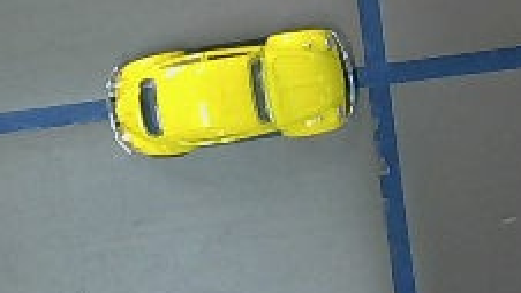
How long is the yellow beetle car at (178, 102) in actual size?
about 0.112 m
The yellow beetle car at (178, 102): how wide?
about 0.042 m
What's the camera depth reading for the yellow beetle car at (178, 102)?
about 0.471 m
